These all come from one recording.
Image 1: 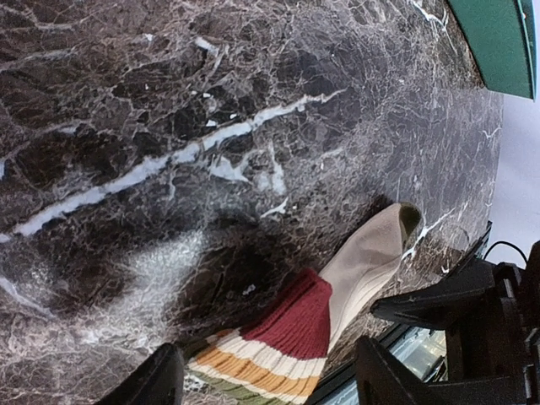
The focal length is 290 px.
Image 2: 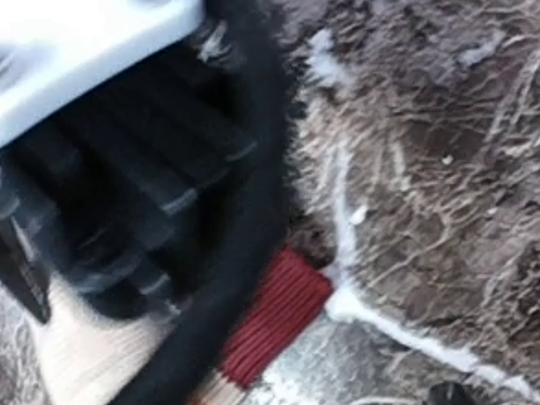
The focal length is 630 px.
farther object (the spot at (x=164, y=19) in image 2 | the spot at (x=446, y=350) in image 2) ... the spot at (x=446, y=350) in image 2
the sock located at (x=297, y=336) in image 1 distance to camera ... 12.8 centimeters
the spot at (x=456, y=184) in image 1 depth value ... 31.2 centimeters
